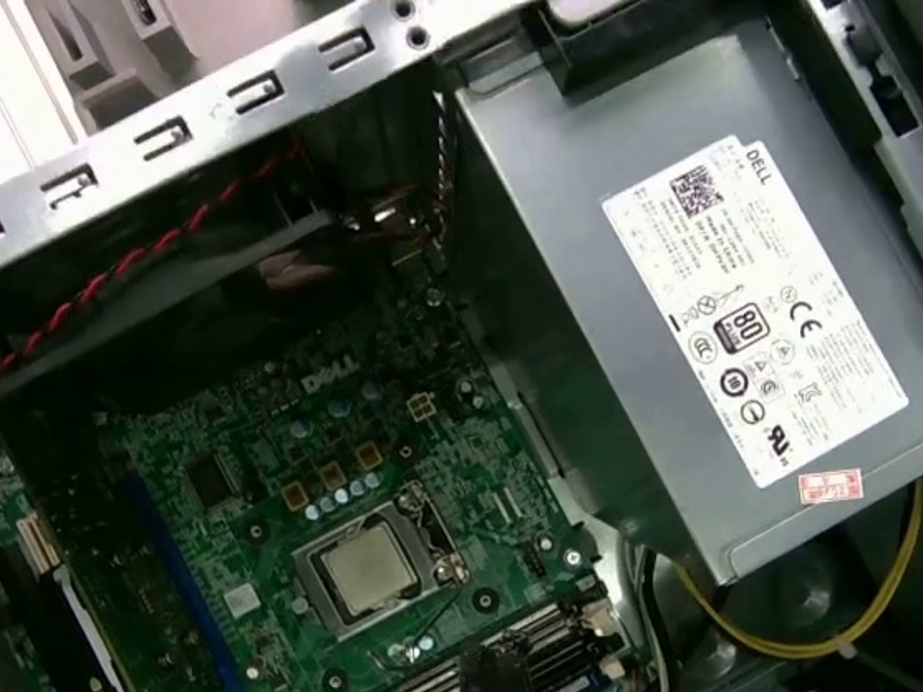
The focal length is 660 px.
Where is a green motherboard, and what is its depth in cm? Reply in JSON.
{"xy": [300, 537], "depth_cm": 29.0}
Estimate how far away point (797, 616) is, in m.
0.305
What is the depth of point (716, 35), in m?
0.158
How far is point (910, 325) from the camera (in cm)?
15.6
